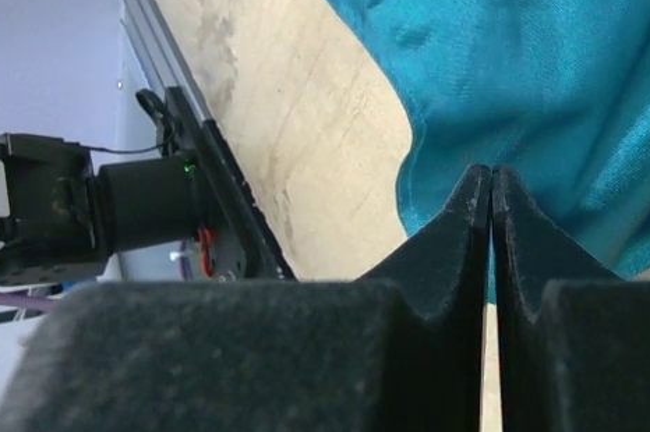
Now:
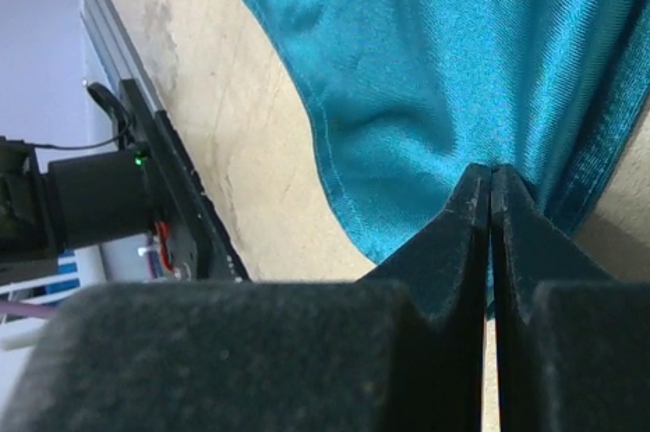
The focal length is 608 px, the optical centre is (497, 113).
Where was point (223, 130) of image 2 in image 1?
[286, 145]
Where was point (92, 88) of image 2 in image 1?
[141, 94]
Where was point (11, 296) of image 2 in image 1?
[32, 291]
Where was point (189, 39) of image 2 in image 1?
[253, 55]
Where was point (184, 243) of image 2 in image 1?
[231, 252]
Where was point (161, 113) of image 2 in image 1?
[209, 123]
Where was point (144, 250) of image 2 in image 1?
[176, 255]
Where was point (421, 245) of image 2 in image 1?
on the gripper
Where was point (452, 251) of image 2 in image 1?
on the gripper
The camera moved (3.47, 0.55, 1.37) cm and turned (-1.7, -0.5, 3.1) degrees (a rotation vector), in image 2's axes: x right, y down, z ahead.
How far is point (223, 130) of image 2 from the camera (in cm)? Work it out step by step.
In image 1: (286, 145)
Lens distortion: small
Without the rotation = (286, 145) rotated by (1.7, 0.5, -3.1) degrees = (294, 138)
Disparity in x = 294 - 223 = 71 px
Pixels from centre = 294 - 497 = -203 px
Depth = (focal length * move right - pixels from centre * move ahead) / disparity = (608 * 3.47 - (-203) * 1.37) / 71 = (2109.76 - (-278.11)) / 71 = 2387.87 / 71 = 33.6 cm
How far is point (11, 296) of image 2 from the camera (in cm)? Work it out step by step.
In image 1: (32, 291)
Lens distortion: too large to triangulate
Depth by eye ~ 56.2 cm
